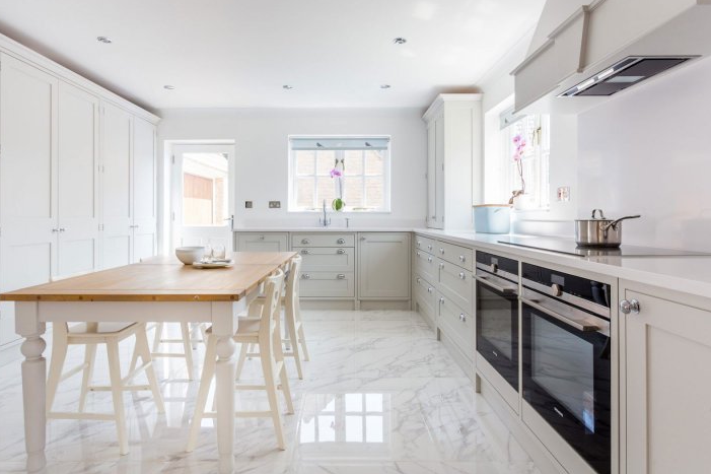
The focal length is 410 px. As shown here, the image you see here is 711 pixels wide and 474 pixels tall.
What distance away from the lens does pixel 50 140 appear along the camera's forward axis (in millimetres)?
3435

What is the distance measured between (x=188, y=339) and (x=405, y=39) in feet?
8.82

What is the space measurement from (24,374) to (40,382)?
2.4 inches

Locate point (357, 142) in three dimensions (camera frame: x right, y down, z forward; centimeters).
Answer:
(3, -123, 529)

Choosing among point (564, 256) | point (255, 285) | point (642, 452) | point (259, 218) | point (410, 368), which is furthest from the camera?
point (259, 218)

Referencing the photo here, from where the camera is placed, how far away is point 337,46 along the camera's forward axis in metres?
3.30

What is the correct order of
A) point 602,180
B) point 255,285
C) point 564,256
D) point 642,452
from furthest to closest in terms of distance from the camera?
point 602,180 > point 255,285 > point 564,256 > point 642,452

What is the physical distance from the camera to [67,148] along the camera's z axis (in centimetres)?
365

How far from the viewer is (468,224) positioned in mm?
4362

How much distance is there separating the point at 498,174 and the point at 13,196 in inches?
163

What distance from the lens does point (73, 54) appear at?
11.5 feet

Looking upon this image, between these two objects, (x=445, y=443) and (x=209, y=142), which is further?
(x=209, y=142)

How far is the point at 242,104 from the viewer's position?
16.6 feet

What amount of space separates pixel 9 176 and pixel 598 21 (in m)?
3.83

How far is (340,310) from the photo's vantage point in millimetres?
4752

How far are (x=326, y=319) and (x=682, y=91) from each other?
11.4ft

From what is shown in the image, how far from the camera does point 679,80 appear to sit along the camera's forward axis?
5.47 ft

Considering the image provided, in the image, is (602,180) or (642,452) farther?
(602,180)

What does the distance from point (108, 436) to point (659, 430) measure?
226cm

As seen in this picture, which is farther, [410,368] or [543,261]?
[410,368]

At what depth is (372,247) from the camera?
4713mm

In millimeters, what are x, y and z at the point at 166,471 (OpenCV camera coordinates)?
(-782, 972, 1739)

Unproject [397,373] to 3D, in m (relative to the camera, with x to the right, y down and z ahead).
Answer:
(0.29, 0.93, 2.83)
